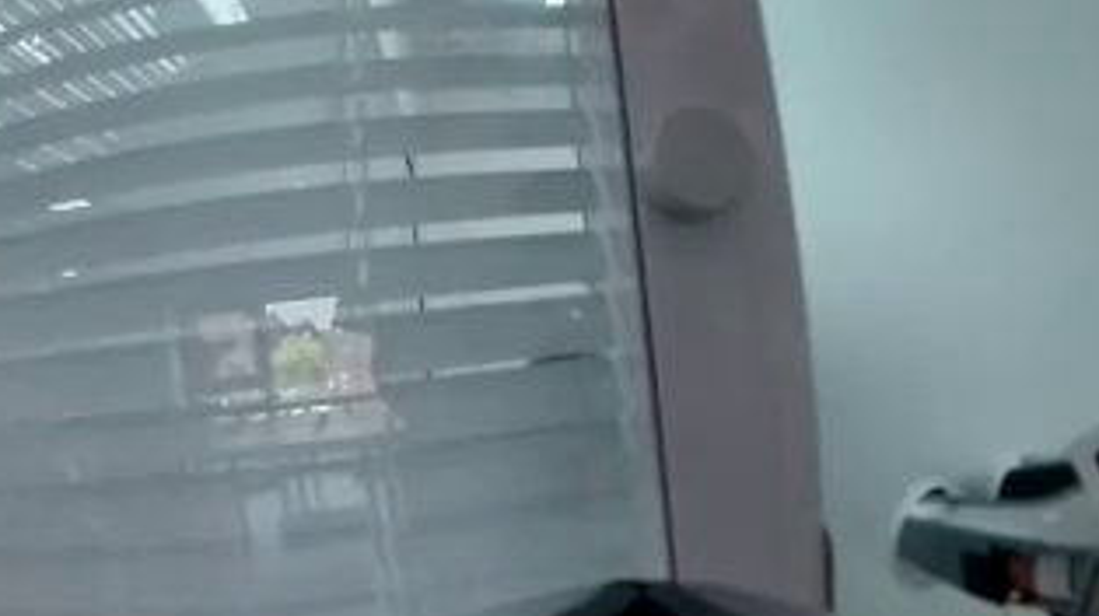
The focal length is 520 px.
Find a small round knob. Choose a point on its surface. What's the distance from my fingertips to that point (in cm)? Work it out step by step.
Where the fingertips would meet: pixel (652, 564), depth ~ 11.0 cm
Small round knob: pixel (698, 162), depth ~ 13.8 cm
Ahead = object depth - fingertip depth = 13.8 - 11.0 = 2.8 cm
Right of the fingertips ~ 1.4 cm
Down from the fingertips ~ -9.7 cm
Distance = sqrt(ahead**2 + right**2 + down**2) = sqrt(2.8**2 + 1.4**2 + (-9.7)**2) = 10.2 cm
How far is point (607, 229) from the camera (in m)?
0.152
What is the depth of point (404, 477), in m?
0.139
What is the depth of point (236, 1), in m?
0.128
